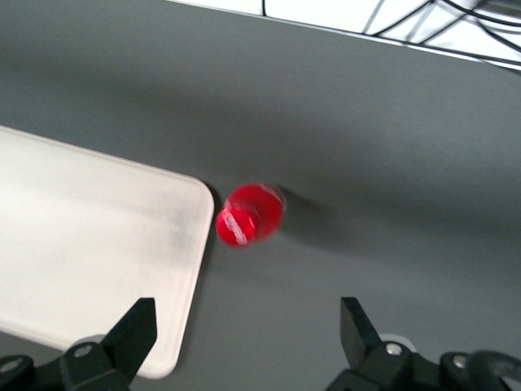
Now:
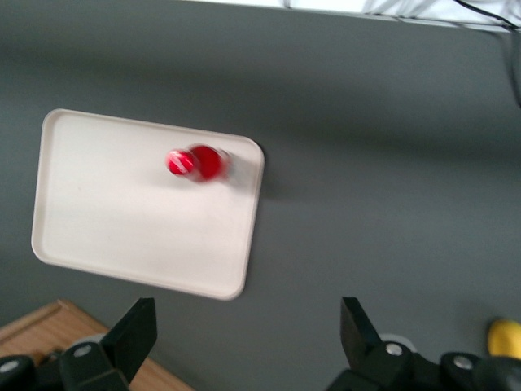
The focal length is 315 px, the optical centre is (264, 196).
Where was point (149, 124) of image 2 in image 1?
[79, 150]
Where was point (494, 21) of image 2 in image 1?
out of view
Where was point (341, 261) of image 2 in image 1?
[309, 354]
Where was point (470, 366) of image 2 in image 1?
on the gripper
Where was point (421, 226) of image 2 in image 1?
[418, 322]
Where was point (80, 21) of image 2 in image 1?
out of view
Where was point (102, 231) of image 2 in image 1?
[8, 280]
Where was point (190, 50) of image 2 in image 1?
[139, 60]
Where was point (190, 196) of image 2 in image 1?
[123, 249]
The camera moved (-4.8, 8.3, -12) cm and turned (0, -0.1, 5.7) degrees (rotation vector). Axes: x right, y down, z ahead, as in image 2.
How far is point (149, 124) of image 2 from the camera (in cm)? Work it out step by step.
Match in image 1: (79, 150)
Lens distortion: small
Without the rotation = (79, 150) rotated by (0, 0.1, -5.7) degrees = (76, 169)
Parallax in x = 76 - 149 = -73 px
Pixels from centre = 76 - 264 = -188 px
Depth = (focal length · move right - pixels from centre · move ahead) / parallax = (315 · (-4.8) - (-188) · (-12)) / (-73) = (-1512 - 2256) / (-73) = -3768 / (-73) = 51.6 cm
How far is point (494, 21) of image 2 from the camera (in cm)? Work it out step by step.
Match in image 1: out of view, so can't triangulate
Depth ≈ 46.2 cm
